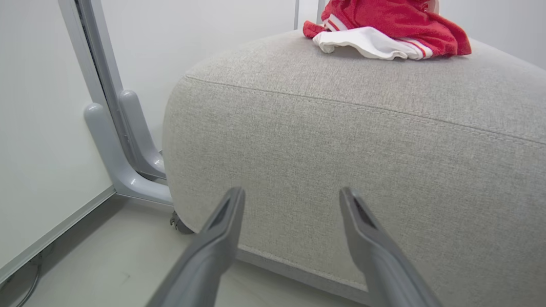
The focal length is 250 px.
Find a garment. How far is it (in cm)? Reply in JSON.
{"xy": [417, 36], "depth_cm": 28.2}
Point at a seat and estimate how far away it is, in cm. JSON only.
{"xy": [478, 151], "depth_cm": 20.4}
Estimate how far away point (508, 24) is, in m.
0.990
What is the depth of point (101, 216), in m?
0.534
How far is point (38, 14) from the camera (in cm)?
31.9
